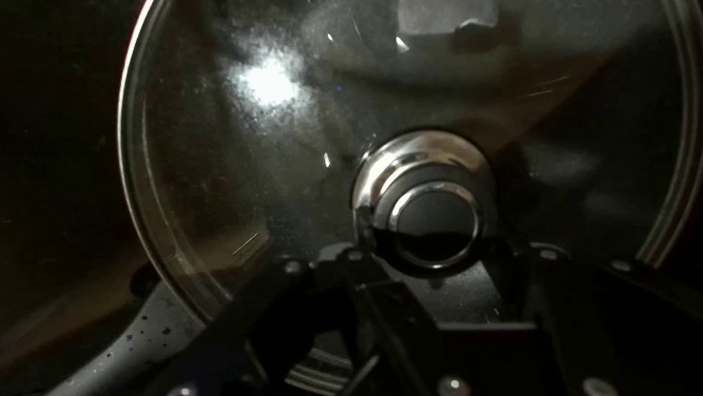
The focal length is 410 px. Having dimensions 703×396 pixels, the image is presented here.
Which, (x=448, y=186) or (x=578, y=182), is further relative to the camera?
(x=578, y=182)

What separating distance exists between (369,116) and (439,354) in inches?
4.68

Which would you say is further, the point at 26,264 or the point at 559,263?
the point at 26,264

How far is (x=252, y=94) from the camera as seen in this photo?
178mm

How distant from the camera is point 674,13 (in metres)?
0.156

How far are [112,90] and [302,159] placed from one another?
158mm

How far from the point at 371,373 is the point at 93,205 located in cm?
28.0

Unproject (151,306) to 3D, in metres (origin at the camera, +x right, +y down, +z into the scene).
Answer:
(-0.095, 0.051, 0.196)

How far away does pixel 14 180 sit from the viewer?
0.938 ft

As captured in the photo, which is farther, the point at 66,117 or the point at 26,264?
the point at 26,264

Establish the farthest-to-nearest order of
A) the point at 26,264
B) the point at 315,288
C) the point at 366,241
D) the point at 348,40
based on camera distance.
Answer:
the point at 26,264 > the point at 348,40 > the point at 366,241 > the point at 315,288

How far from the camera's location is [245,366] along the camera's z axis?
8.4 centimetres

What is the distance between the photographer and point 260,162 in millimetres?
188

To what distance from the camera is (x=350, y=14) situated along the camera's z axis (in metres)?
0.164

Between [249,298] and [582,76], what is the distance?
0.154 metres

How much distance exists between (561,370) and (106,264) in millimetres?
323

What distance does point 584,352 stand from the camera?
0.079 meters

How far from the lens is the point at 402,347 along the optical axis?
0.268 feet

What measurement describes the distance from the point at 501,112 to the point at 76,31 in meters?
0.247

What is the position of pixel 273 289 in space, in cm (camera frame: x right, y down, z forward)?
(-2.1, 2.4, 10.9)

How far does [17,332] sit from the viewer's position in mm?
339

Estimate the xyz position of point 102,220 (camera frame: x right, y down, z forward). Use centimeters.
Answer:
(-17.8, 1.6, 29.6)

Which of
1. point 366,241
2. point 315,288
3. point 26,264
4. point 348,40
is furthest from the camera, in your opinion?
point 26,264
